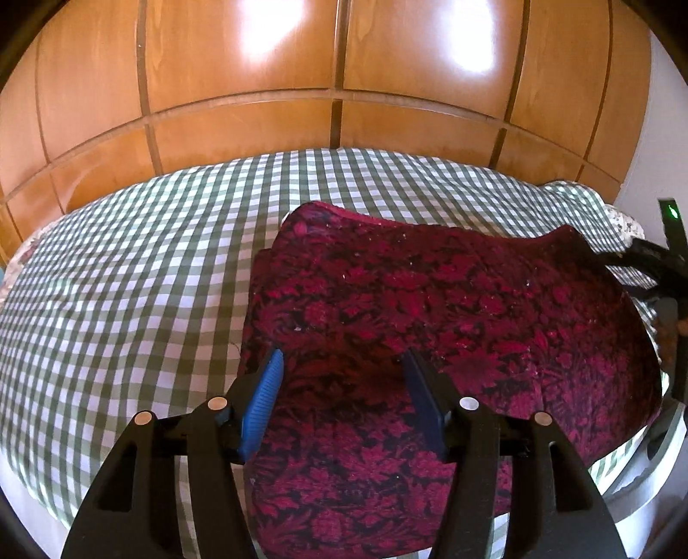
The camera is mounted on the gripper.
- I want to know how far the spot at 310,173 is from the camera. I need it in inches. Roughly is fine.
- 15 inches
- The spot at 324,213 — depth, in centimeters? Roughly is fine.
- 19 centimeters
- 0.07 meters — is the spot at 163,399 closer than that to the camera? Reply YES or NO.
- NO
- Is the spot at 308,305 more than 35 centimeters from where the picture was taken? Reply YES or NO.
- NO
